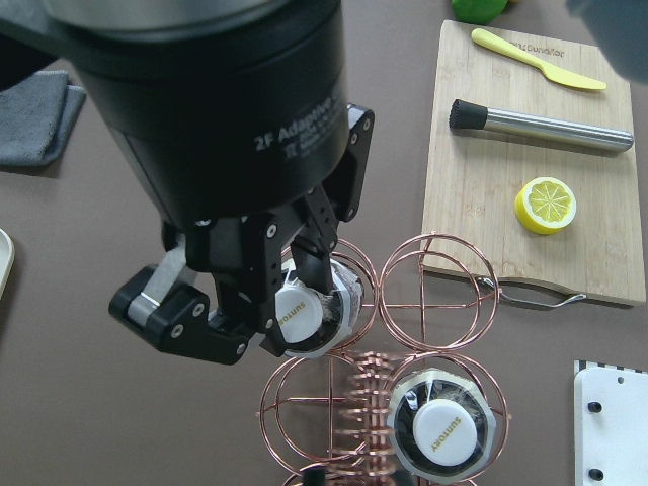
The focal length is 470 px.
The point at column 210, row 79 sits 12.0 cm from the camera.
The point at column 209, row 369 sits 45.5 cm from the camera.
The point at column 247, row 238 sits 18.6 cm from the camera.
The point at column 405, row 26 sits 60.2 cm from the camera.
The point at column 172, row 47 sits 11.3 cm from the camera.
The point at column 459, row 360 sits 44.7 cm from the camera.
